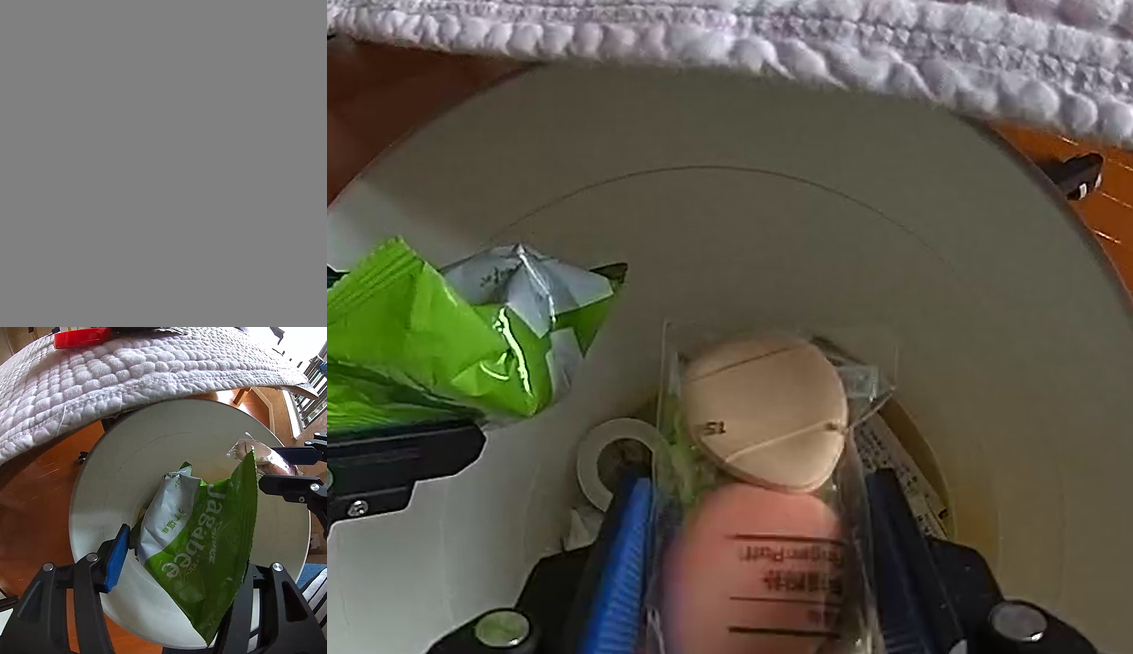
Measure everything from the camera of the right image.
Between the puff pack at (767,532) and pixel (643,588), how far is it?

0.023 metres

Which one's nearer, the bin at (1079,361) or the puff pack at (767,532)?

the puff pack

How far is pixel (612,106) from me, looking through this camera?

0.216 metres

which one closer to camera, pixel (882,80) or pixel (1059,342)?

pixel (882,80)

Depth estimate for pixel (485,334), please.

0.138 metres

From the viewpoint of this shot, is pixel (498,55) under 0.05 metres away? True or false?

false

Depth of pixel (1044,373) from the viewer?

0.157 metres

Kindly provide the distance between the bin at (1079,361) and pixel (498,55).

0.139 metres

